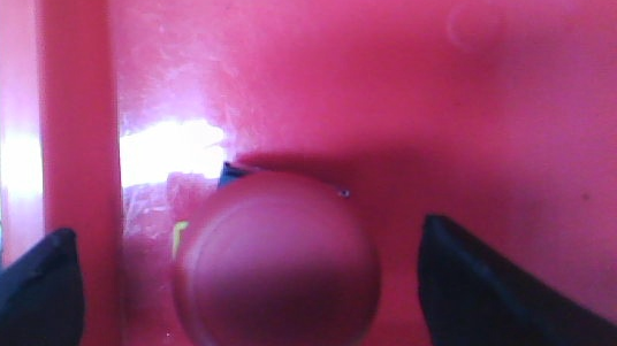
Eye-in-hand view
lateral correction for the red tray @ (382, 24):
right
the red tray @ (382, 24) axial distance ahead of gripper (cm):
7.9
